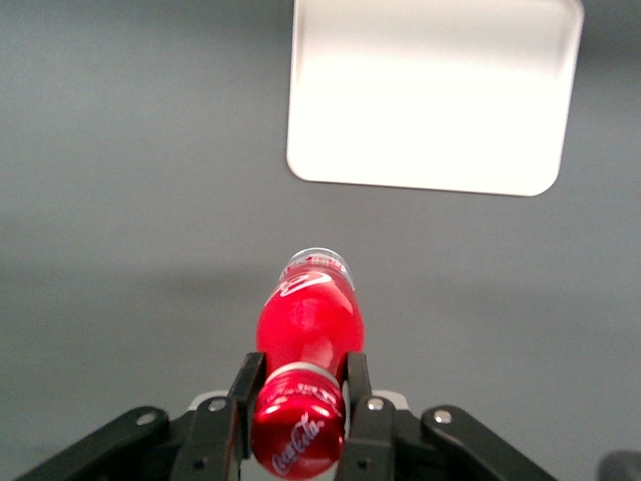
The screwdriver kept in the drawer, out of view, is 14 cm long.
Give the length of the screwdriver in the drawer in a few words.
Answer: 14 cm
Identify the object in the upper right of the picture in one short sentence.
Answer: It is a white tray with rounded corners.
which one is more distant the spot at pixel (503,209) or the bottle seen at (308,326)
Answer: the spot at pixel (503,209)
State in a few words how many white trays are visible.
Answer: One white tray
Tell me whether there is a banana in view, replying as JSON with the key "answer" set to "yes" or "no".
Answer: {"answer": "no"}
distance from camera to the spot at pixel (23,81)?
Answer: about 520 mm
